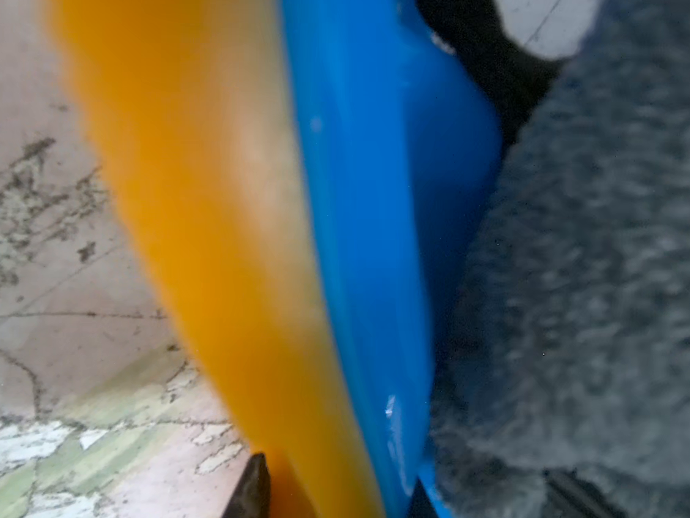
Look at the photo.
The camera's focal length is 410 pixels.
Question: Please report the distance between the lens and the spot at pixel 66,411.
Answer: 106 mm.

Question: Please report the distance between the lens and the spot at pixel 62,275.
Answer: 95 mm.

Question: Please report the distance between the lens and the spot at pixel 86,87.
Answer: 85 mm.

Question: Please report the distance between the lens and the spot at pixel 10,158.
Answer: 84 mm.

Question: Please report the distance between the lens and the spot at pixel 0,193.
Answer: 86 mm.

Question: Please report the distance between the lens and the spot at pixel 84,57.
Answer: 83 mm.

